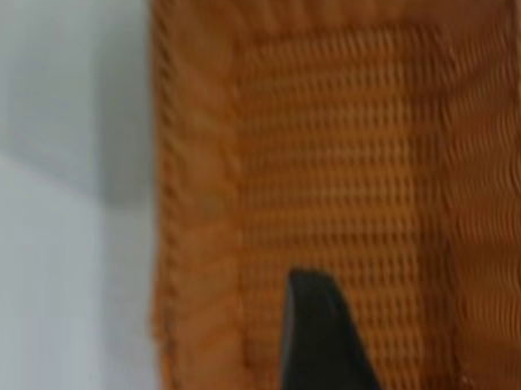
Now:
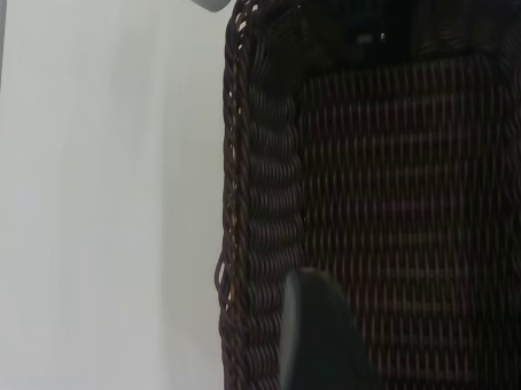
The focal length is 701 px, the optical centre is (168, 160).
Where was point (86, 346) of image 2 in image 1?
out of view
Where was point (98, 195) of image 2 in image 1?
out of view
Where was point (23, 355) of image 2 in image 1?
out of view
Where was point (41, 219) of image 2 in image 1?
out of view
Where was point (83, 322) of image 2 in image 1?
out of view
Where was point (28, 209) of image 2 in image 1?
out of view
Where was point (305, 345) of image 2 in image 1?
on the gripper
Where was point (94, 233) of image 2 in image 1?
out of view
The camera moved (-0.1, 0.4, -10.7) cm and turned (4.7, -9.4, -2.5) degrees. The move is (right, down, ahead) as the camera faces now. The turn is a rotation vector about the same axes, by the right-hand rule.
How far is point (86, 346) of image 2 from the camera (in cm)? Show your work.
Match in image 1: out of view, so can't triangulate
Depth: about 60.3 cm
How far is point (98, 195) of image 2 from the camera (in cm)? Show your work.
Match in image 1: out of view, so can't triangulate
Depth: about 62.5 cm
